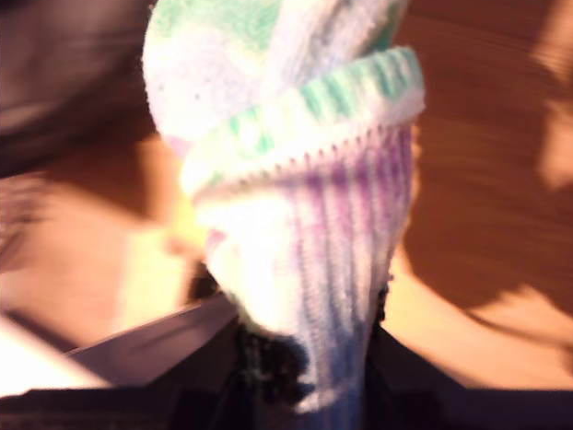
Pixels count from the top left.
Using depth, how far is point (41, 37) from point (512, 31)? Straight-line distance, point (41, 37) to point (512, 31): 225mm.
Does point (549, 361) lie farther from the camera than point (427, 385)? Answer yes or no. Yes
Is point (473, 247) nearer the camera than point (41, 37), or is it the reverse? Between point (473, 247) and point (41, 37), the lens is nearest to point (41, 37).
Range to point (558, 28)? Along the camera's viewing axis, point (558, 28) is 203mm out.
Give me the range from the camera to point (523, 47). Relative to the camera, point (523, 47) sits at a depth of 209mm.
